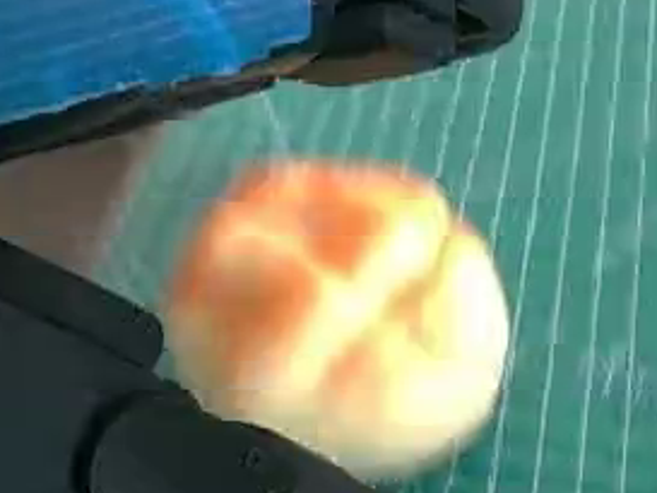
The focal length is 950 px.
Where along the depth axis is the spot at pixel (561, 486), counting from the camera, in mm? 211
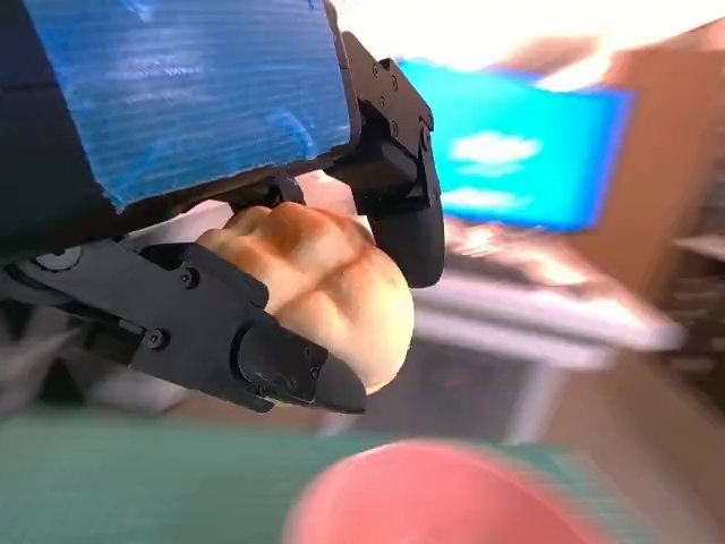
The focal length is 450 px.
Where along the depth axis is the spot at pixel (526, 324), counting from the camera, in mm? 1010
